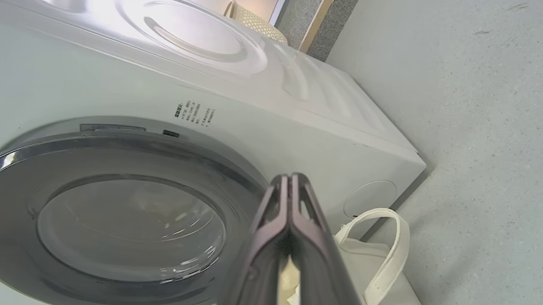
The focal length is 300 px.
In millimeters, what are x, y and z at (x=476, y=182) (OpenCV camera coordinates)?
(344, 51, 476)

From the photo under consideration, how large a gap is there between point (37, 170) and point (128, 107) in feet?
0.430

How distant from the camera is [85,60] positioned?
34.4 centimetres

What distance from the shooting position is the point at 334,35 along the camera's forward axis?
3.377 feet

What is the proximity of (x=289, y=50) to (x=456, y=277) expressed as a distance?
59.7cm

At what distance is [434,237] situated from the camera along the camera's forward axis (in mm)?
524

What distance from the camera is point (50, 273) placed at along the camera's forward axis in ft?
1.797

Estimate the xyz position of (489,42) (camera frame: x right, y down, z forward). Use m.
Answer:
(0.406, -0.206, 0.513)

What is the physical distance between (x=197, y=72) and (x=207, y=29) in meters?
0.204

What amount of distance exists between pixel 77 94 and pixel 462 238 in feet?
1.979

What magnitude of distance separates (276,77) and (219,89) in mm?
165

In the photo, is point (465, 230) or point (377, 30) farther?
point (377, 30)

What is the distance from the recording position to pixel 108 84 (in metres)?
0.363

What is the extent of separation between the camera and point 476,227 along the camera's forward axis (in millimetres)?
461

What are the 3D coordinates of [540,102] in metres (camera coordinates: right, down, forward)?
(0.408, -0.075, 0.412)

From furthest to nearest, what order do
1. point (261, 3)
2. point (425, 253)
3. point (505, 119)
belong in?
point (261, 3), point (425, 253), point (505, 119)

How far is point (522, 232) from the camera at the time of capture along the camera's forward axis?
398 millimetres

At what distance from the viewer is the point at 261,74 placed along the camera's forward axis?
20.26 inches

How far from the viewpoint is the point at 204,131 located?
0.424 m

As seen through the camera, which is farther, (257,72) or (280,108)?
(257,72)

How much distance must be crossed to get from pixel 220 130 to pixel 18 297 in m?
0.526

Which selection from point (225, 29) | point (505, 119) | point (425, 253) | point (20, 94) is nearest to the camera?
point (20, 94)
